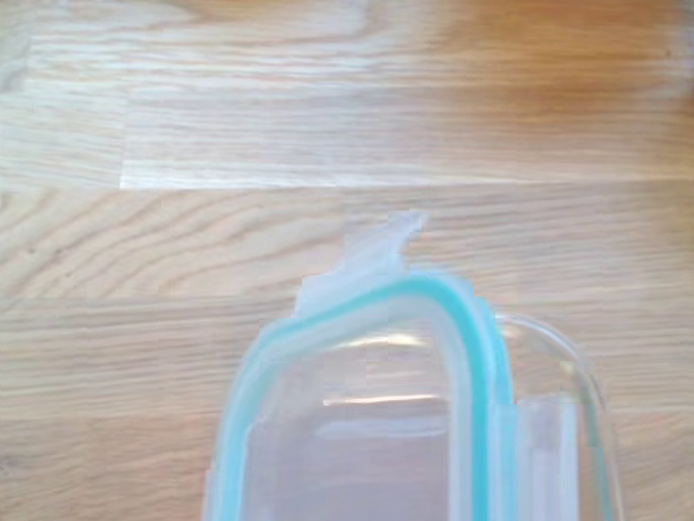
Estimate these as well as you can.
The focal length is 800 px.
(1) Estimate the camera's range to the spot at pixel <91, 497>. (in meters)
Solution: 0.314
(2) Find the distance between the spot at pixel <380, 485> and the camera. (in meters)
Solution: 0.312
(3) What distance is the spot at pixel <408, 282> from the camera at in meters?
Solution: 0.340
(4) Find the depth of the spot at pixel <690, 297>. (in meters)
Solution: 0.335
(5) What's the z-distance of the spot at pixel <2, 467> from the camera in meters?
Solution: 0.319
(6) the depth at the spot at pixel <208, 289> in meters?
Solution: 0.343
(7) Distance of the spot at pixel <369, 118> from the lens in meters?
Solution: 0.371
